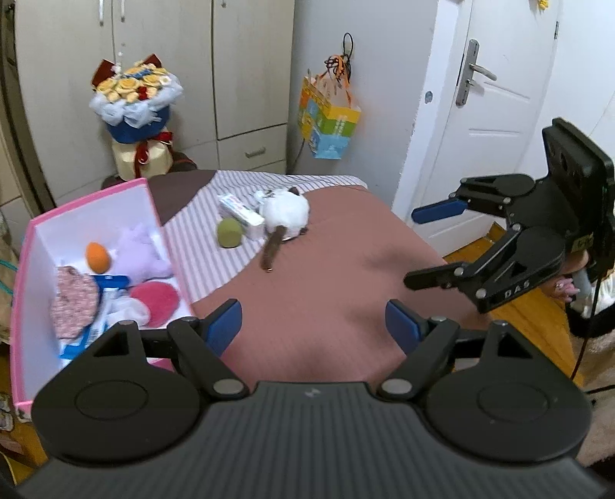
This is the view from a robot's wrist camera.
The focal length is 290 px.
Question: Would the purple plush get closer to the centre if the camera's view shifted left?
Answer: yes

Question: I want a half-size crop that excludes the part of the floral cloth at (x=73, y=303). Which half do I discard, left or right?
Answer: left

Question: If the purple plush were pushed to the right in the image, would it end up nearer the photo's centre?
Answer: yes

